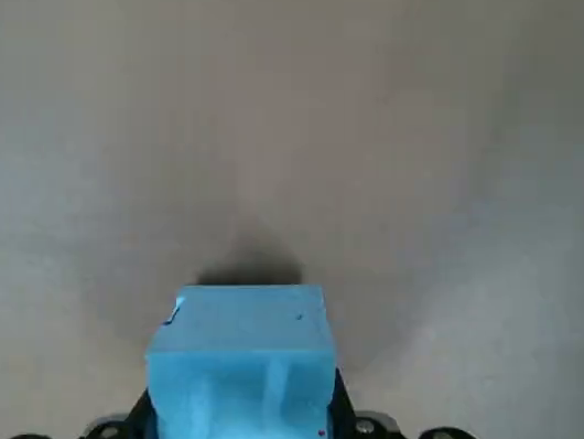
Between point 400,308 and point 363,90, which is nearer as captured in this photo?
point 363,90

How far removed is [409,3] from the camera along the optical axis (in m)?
0.17

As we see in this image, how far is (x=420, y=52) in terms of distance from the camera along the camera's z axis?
17.7 centimetres

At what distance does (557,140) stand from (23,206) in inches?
9.09

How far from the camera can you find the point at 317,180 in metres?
0.18

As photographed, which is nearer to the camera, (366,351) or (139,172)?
(139,172)

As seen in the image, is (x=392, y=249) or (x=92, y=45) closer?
(x=92, y=45)

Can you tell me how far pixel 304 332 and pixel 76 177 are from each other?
0.12 metres

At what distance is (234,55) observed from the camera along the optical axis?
172mm

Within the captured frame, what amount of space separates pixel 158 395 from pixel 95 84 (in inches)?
4.84

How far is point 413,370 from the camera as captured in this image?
0.21 meters

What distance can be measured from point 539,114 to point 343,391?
0.473 feet

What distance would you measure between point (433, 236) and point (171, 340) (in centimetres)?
12.3

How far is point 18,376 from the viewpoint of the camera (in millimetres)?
191

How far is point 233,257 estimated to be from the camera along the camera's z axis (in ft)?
0.62

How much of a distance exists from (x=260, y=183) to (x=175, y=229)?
42 mm

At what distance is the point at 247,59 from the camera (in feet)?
0.56

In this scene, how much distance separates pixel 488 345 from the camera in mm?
207

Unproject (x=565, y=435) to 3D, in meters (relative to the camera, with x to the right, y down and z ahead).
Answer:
(0.141, 0.111, 0.221)

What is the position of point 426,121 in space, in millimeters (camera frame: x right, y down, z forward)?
(57, -41, 183)

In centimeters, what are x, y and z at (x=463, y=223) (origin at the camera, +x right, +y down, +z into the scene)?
(7.6, 0.2, 19.4)
